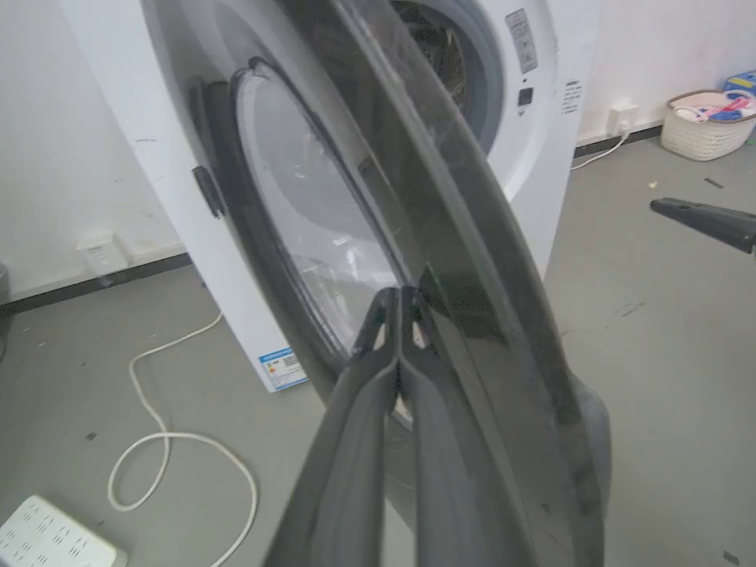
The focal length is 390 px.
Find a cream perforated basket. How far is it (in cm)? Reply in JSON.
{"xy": [703, 140], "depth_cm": 125.3}
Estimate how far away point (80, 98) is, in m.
0.80
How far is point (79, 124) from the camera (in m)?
0.83
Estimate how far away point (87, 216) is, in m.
0.95
